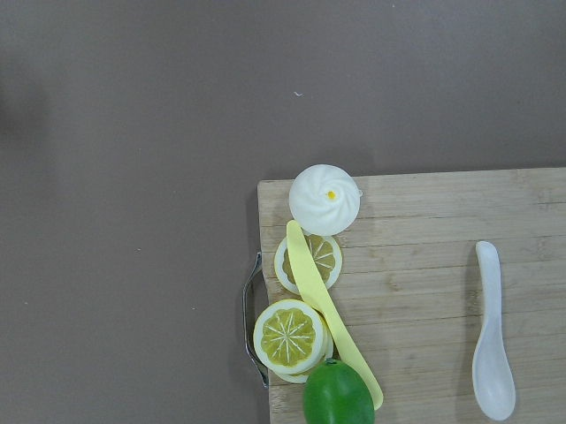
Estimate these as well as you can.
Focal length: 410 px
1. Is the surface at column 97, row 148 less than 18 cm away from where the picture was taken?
Nope.
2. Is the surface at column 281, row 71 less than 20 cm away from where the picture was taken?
Nope.
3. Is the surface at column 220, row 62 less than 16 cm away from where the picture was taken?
Nope.
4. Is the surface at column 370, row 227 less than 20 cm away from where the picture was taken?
Nope.
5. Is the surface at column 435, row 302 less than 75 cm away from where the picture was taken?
Yep.
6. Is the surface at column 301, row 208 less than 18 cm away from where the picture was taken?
Nope.
